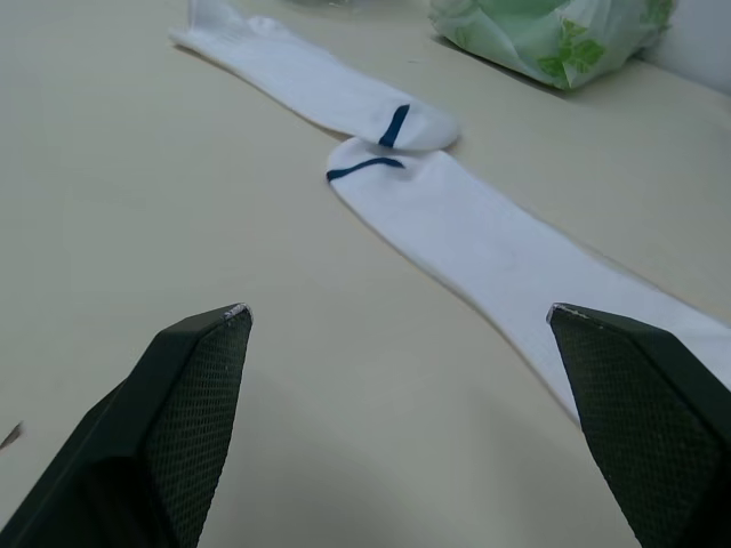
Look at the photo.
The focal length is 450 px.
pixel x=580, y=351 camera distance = 9 cm
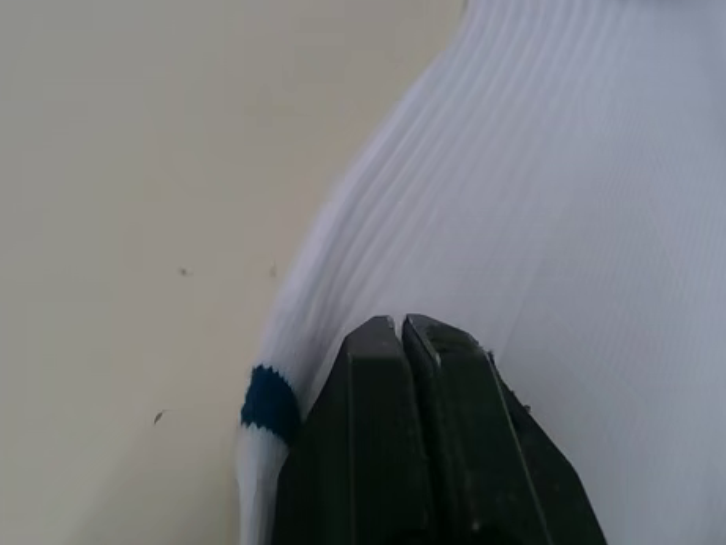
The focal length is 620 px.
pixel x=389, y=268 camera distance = 10 cm
